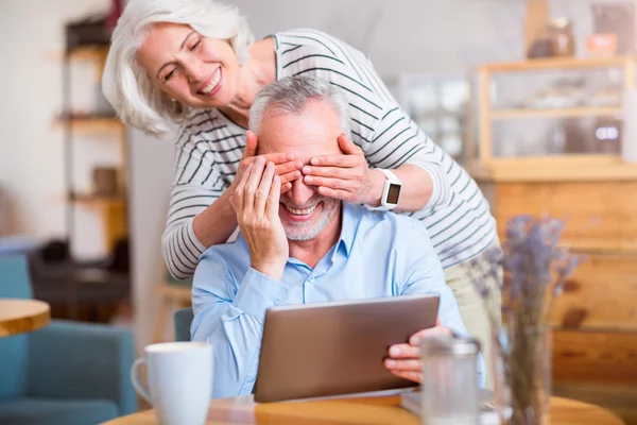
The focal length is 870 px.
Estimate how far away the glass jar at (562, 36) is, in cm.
350.8
